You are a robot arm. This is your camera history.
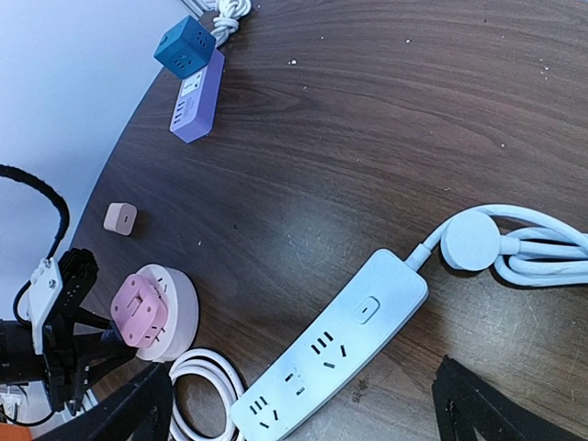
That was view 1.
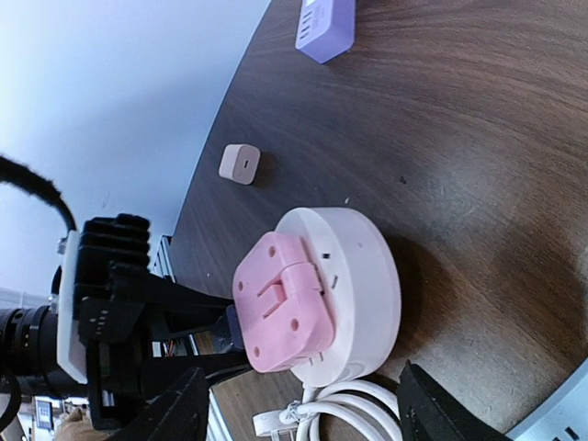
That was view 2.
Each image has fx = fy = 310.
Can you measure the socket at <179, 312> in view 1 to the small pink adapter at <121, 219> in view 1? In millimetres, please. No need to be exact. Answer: 192 mm
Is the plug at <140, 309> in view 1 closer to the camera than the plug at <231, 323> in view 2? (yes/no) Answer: No
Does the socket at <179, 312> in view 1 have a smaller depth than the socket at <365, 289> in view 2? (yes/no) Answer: No
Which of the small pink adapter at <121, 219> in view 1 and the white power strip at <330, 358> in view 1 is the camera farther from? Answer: The small pink adapter
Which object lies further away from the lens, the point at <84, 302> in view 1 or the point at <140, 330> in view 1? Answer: The point at <84, 302> in view 1
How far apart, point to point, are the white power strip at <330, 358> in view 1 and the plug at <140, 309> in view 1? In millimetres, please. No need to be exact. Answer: 186 mm
